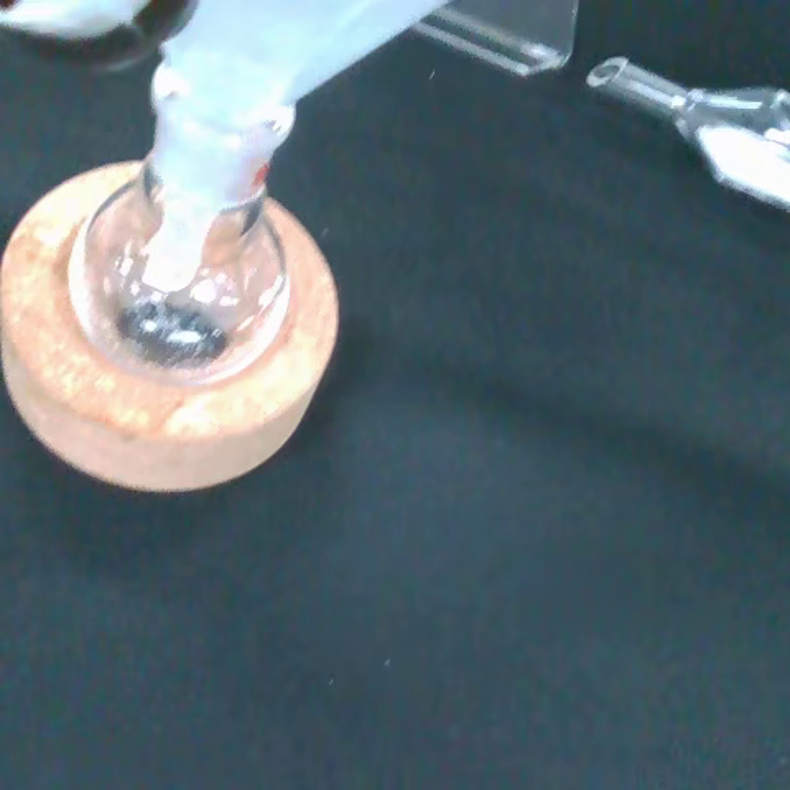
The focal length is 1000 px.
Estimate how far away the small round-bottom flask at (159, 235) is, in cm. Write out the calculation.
Real size ≈ 4.5 cm
Edges: (84, 224), (281, 253)
Size in the image = √((281 − 84)² + (253 − 224)²) = 199 px
Distance from the camera = focal length × real size / size in the image = 1000 × 4.5 / 199 = 22.6 cm
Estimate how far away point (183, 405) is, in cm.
22.9
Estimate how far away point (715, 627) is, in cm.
28.5
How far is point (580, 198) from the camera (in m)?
0.347
